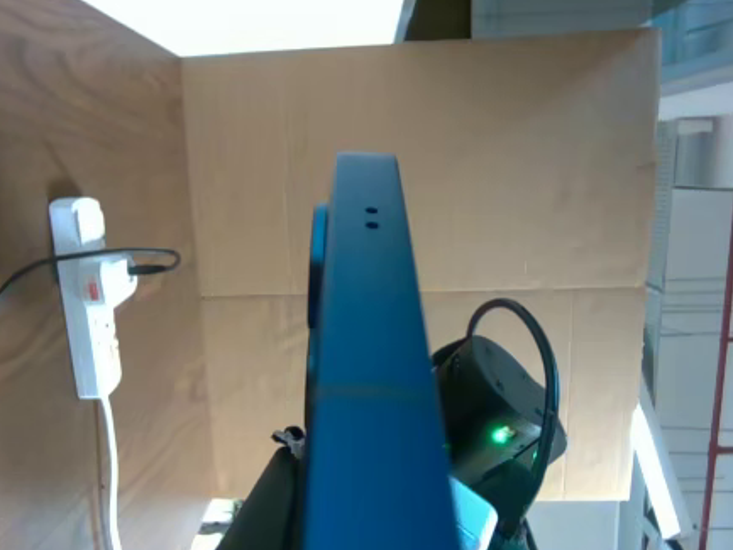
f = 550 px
Prompt: If I'm looking through this camera, how far away is the point at (107, 95)? Say it as you would aloud.
Response: Twenty-five inches

Prompt: What is the distance between the camera and the point at (290, 115)? Say it as you would aloud.
Response: Thirty-five inches

Prompt: Is the point at (703, 93) nearer than 50 inches to the camera or not?
Response: No

Prompt: What distance separates the point at (440, 187) from the camera? Say it as you would aloud.
Response: Thirty-six inches

Prompt: Depth check: which is nearer the camera, the point at (732, 363) or the point at (374, 151)?
Response: The point at (374, 151)

Prompt: Depth estimate for the point at (49, 307), please. Say it as you would aloud.
Response: Twenty inches

